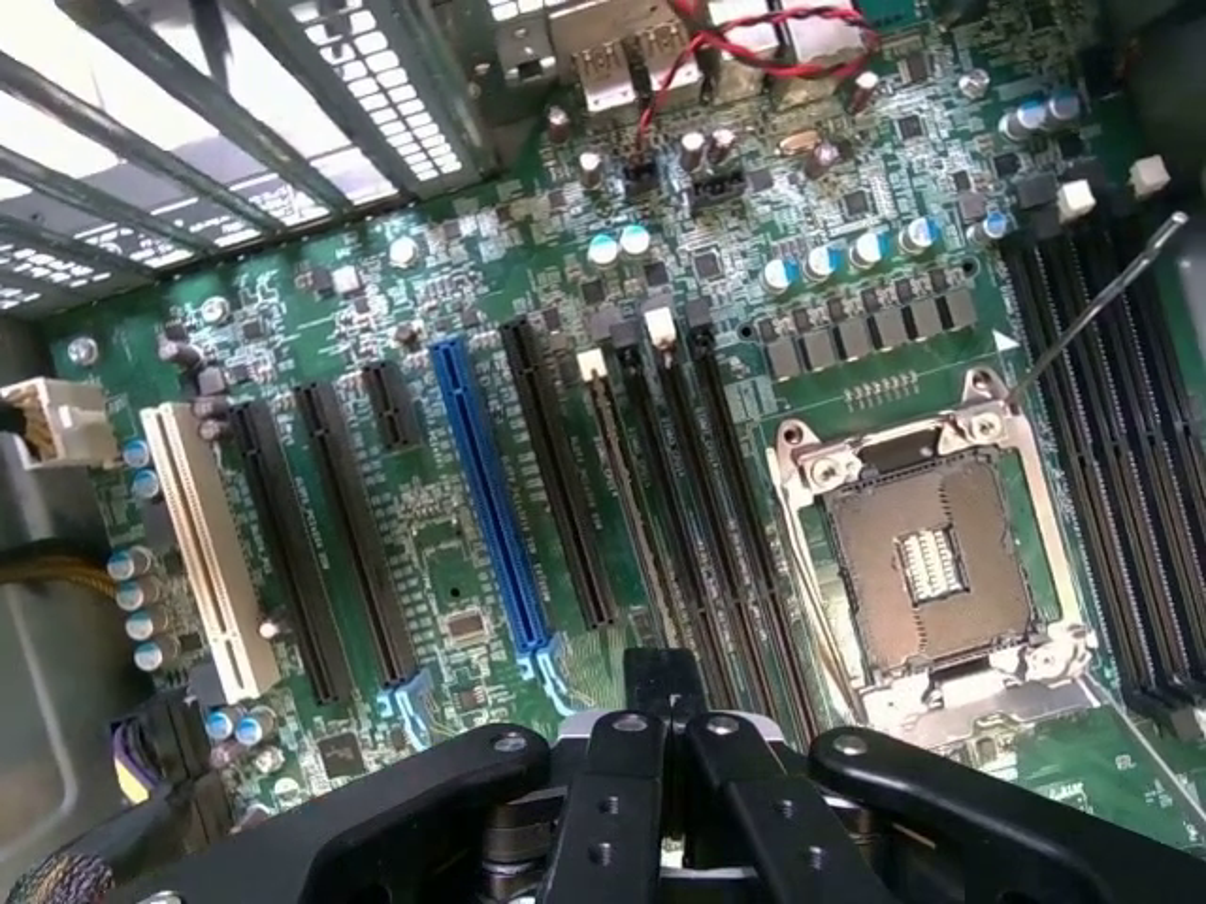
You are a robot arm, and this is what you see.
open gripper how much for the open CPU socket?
Roughly 76 millimeters.

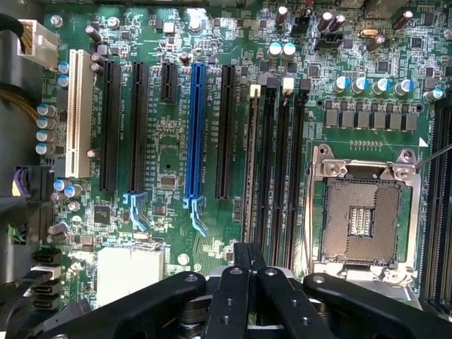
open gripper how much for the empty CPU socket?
Roughly 49 millimeters.

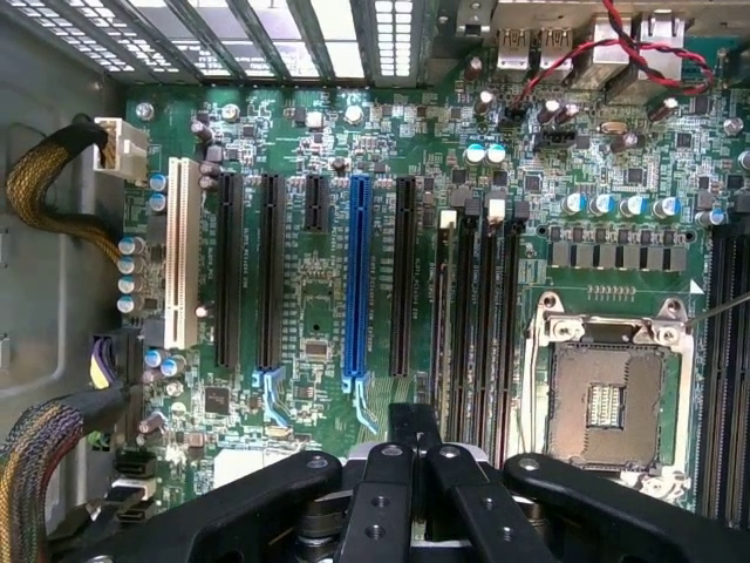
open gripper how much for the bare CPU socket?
Roughly 49 millimeters.

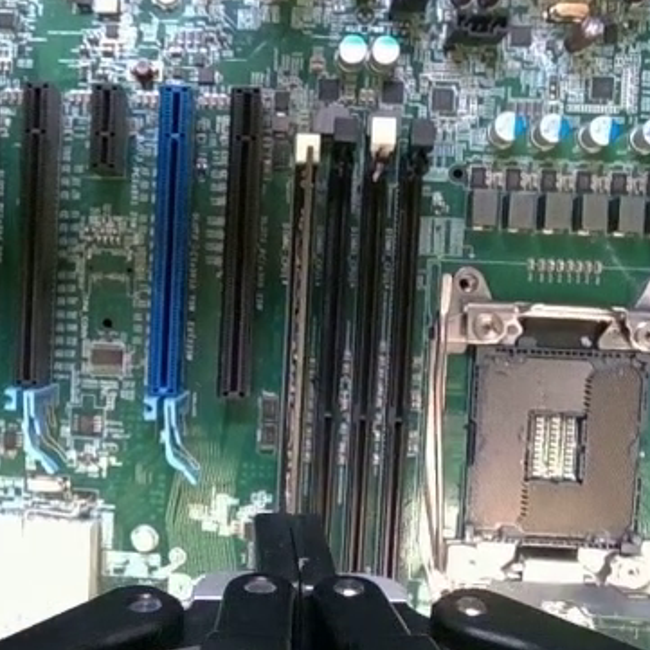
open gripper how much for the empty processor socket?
Roughly 48 millimeters.

